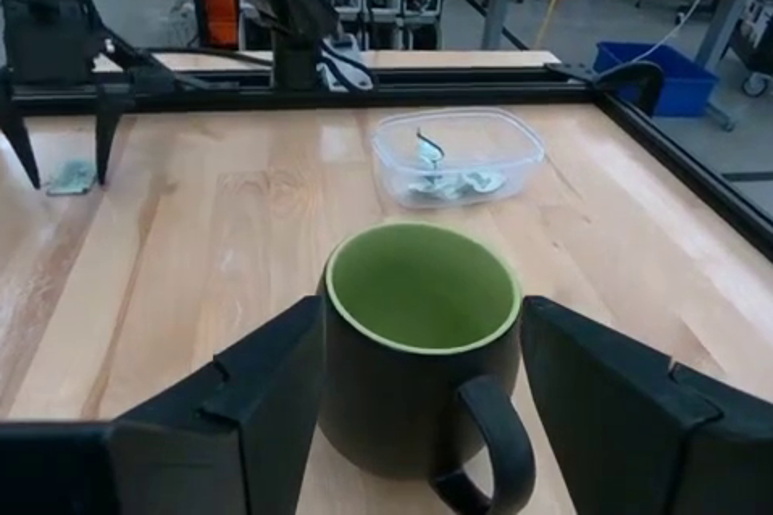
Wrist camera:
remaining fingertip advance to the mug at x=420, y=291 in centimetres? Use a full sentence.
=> The approach depth from the fingertips to the mug is about 14.3 centimetres.
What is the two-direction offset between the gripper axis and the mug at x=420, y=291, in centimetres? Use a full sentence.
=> In the gripper's frame, pointing the fingers straight at the mug at x=420, y=291 calls for a shift of 1.4 centimetres to the right and 6.9 centimetres down.
